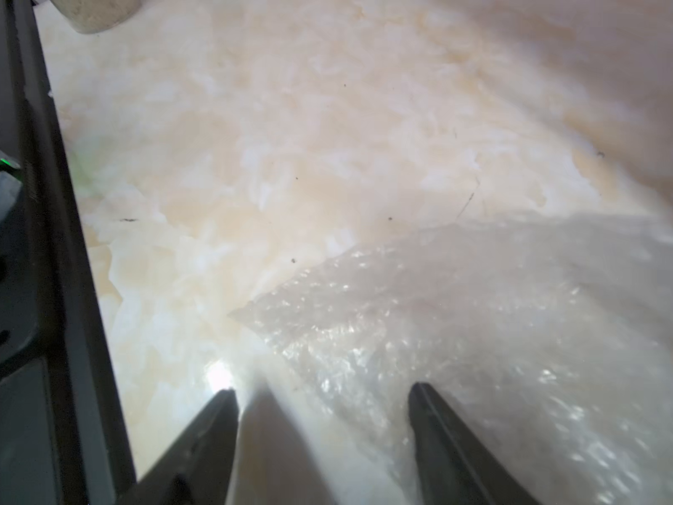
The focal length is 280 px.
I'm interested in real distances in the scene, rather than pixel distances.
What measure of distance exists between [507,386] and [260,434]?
0.09 meters

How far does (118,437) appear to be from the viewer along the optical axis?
10.6cm

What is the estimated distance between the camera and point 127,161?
17.1cm

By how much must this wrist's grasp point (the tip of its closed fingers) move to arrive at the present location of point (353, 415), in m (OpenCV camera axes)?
(0.009, 0.005, 0.006)

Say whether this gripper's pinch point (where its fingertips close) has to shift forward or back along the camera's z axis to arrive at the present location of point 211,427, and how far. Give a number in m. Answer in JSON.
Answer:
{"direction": "back", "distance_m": 0.020}

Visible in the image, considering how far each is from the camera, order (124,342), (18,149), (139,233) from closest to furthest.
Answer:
1. (124,342)
2. (139,233)
3. (18,149)

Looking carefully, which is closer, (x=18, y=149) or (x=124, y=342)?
(x=124, y=342)

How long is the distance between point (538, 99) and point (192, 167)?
0.20 meters

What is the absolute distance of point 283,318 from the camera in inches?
4.69

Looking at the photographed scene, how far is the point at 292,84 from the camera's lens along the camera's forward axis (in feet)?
0.61

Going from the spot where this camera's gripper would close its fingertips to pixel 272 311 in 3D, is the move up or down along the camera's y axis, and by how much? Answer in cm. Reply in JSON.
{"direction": "up", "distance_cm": 2.5}

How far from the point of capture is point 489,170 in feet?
0.46

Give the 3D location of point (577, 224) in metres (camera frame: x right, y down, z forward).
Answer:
(0.102, -0.011, 0.125)

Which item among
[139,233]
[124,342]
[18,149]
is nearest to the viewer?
[124,342]

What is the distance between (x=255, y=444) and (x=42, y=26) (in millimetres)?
432

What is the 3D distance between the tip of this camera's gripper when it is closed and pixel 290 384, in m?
0.02

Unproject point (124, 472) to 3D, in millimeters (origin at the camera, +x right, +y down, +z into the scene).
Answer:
(-77, 74, 101)

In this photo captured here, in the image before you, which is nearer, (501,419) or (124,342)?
(501,419)

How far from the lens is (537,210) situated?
0.13m

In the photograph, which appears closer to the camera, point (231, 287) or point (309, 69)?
point (231, 287)

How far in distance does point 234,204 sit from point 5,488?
13.1cm

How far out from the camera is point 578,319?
0.357ft

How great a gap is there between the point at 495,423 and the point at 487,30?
0.22 m

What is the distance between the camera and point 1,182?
14.5 centimetres

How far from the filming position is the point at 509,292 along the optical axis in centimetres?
11.5

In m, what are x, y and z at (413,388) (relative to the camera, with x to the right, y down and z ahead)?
(0.025, 0.042, 0.096)

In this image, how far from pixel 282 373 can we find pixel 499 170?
0.13 m
